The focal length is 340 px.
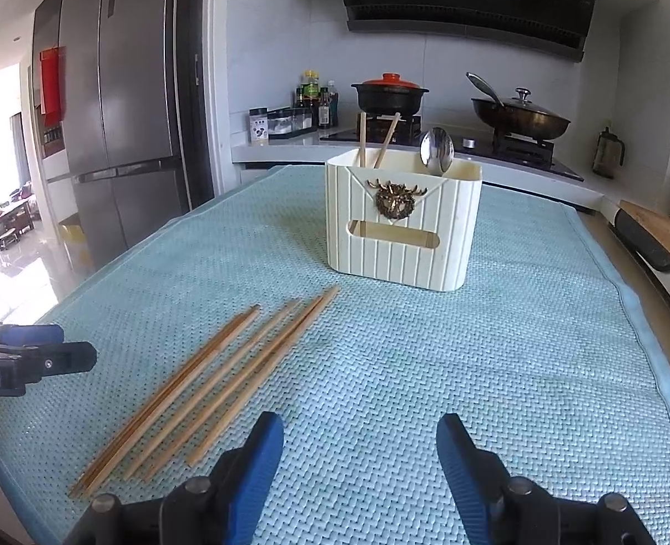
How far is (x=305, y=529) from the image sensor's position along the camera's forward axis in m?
0.15

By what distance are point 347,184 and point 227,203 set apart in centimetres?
39.2

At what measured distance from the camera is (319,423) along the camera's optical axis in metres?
0.21

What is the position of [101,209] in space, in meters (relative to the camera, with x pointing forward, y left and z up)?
(1.246, 1.036, 0.324)

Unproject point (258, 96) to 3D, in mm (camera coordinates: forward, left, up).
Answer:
(1021, 260, 596)

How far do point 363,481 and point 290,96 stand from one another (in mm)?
1327

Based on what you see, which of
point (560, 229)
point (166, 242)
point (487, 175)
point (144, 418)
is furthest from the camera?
point (487, 175)

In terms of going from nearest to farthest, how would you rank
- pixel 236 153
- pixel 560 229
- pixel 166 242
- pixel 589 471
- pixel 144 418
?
1. pixel 589 471
2. pixel 144 418
3. pixel 166 242
4. pixel 560 229
5. pixel 236 153

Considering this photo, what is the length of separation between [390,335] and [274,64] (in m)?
1.14

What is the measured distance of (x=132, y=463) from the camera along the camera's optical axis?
0.583 ft

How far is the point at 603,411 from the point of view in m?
0.20

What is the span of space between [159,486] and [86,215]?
1.65 meters

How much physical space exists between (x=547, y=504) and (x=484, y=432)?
166mm

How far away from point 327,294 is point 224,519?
0.29 metres

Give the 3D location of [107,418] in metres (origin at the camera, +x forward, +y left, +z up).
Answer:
(0.212, 0.187, -0.107)

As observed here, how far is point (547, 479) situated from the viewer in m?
0.16

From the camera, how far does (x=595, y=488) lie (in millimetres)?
145

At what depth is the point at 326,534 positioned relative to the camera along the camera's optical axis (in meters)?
0.15

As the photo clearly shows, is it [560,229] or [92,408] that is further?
[560,229]

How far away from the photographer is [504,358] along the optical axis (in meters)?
0.27

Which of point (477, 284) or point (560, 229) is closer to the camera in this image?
point (477, 284)

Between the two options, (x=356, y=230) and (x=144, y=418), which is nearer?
(x=144, y=418)

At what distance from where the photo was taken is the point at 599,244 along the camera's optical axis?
0.51 meters
